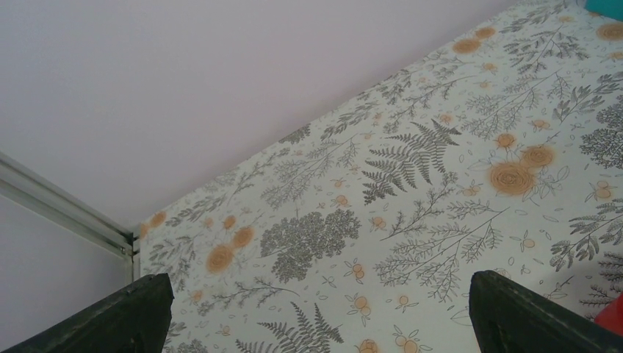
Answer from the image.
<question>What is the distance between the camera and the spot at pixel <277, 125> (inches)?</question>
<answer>20.6</answer>
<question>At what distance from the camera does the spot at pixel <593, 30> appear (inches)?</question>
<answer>17.1</answer>
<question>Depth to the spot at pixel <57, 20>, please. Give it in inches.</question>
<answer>13.1</answer>
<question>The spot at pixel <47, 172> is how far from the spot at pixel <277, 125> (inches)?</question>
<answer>12.9</answer>
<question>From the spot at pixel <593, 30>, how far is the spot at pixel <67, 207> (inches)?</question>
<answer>30.6</answer>
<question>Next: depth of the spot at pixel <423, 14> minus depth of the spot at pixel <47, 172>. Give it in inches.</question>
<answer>2.5</answer>
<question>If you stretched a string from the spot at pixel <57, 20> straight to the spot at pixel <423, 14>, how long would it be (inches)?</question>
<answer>18.9</answer>
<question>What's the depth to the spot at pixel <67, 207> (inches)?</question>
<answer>17.7</answer>
